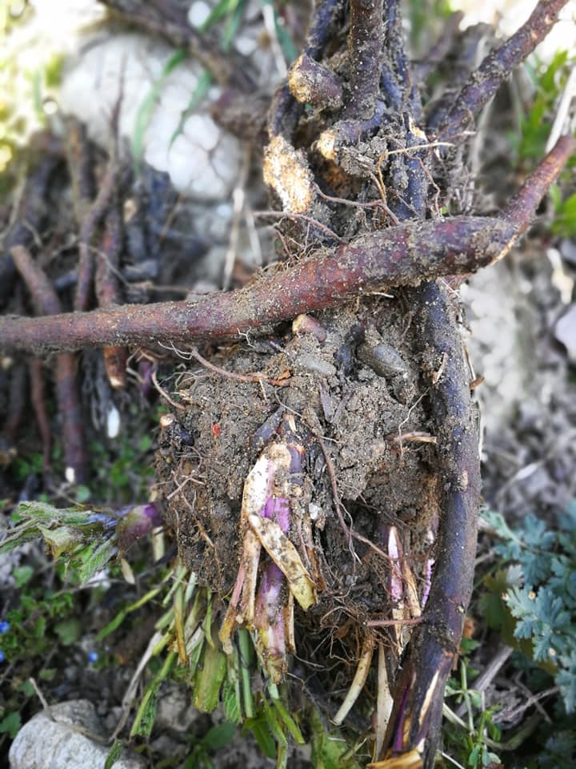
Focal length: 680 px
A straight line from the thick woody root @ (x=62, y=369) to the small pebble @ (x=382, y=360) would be 0.181 meters long.
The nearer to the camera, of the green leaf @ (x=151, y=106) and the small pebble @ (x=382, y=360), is the small pebble.
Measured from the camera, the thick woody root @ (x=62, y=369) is 0.369 meters away.
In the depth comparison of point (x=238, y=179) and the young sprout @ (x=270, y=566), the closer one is the young sprout @ (x=270, y=566).
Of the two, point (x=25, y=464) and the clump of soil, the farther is point (x=25, y=464).
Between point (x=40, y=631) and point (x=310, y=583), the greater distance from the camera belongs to point (x=40, y=631).
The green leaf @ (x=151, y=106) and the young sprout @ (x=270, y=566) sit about 0.299 meters from each other.
